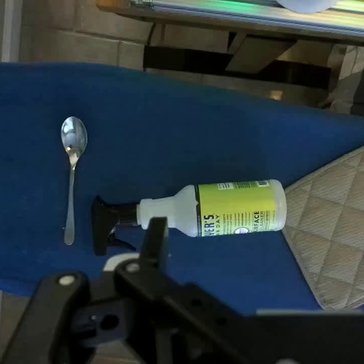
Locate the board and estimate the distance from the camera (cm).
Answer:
(186, 136), 50.9 cm

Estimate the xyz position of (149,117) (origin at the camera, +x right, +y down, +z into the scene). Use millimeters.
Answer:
(-43, -87, 506)

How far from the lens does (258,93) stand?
1.313 metres

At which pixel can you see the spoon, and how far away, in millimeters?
(74, 152), 497 millimeters

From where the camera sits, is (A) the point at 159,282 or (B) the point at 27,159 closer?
(A) the point at 159,282

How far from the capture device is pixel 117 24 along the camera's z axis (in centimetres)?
136.1

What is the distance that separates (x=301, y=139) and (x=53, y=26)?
1177 millimetres

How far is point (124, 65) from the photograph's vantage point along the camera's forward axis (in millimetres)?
1381

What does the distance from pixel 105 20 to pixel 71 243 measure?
3.558ft

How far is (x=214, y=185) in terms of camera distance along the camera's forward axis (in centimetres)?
47.8

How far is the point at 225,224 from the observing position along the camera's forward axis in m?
0.460

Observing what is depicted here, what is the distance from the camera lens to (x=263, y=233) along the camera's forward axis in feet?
1.719

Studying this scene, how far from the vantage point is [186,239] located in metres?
0.523

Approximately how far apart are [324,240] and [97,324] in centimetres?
46.6

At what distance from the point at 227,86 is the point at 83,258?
3.141ft

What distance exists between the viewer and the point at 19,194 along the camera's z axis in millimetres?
514

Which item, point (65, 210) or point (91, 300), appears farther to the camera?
point (65, 210)

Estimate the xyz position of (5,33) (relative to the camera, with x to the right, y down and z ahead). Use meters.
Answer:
(-0.594, -0.500, 1.284)

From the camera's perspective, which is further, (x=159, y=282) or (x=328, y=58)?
(x=328, y=58)
